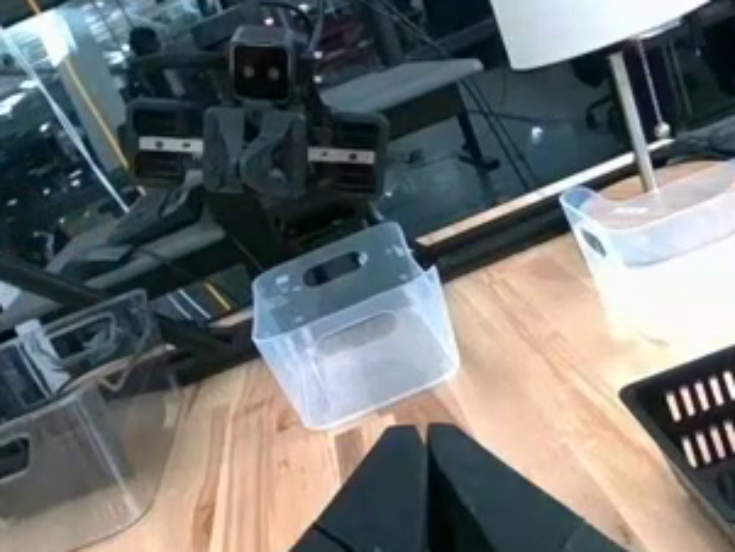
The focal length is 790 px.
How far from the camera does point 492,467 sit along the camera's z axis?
0.09 m

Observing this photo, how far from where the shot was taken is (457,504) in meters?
0.08

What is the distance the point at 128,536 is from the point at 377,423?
0.616ft

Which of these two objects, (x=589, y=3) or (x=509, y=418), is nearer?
(x=509, y=418)

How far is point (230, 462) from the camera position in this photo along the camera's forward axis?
1.882 ft

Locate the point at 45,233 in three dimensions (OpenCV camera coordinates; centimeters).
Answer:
(-162.2, -21.3, 392.4)

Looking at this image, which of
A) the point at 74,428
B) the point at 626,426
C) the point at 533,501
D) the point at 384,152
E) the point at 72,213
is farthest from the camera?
the point at 72,213

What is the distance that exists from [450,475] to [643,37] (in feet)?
1.98

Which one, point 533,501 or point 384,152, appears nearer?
point 533,501

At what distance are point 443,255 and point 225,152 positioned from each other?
298 millimetres

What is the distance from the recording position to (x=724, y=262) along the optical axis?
0.57 meters

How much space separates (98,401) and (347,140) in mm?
264

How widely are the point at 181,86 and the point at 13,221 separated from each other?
3.70 m

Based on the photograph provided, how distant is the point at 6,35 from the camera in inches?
145.13

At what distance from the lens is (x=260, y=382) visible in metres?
0.70

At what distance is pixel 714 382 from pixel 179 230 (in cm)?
98.7

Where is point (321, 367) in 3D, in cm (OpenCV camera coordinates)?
(-3.3, 6.5, 55.3)

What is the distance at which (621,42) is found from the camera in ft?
1.95

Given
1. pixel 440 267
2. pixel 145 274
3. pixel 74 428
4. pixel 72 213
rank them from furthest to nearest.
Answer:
pixel 72 213 > pixel 145 274 > pixel 440 267 > pixel 74 428

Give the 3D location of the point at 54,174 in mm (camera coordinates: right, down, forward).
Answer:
(-1545, -498, 3870)

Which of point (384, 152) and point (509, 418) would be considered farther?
point (384, 152)

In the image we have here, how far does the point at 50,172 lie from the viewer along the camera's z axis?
3.87 meters

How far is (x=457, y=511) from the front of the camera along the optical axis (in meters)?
0.08
